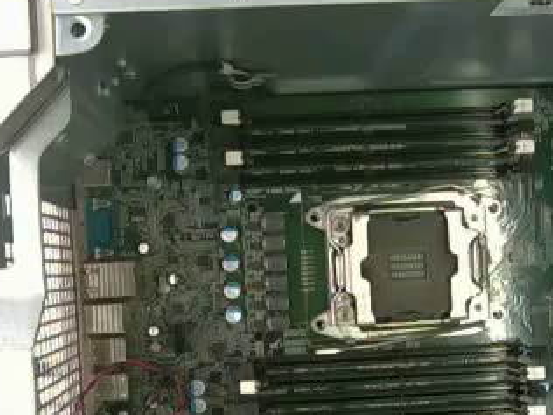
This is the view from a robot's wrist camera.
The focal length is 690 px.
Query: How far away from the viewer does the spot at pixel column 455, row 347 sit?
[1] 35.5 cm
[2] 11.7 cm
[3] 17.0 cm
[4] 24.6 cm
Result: [1]
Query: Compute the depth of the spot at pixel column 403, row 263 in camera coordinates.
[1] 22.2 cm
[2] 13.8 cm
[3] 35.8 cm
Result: [3]
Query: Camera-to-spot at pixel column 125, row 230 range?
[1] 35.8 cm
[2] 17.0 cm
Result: [1]
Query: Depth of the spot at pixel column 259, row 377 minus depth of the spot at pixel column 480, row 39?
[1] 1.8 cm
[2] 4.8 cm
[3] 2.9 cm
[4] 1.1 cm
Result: [2]
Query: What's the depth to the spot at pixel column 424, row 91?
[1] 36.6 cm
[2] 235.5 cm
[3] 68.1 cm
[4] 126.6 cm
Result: [1]
